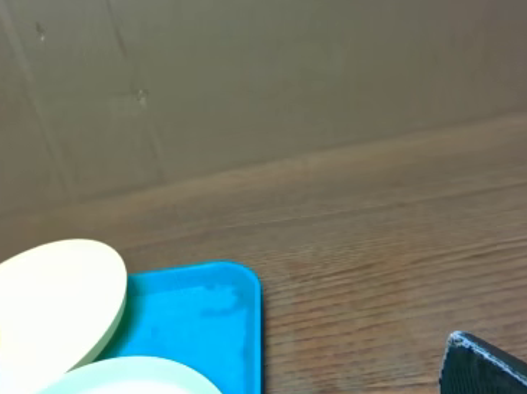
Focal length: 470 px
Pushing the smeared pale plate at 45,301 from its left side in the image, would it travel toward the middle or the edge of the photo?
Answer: the middle
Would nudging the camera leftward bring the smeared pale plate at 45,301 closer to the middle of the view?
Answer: yes
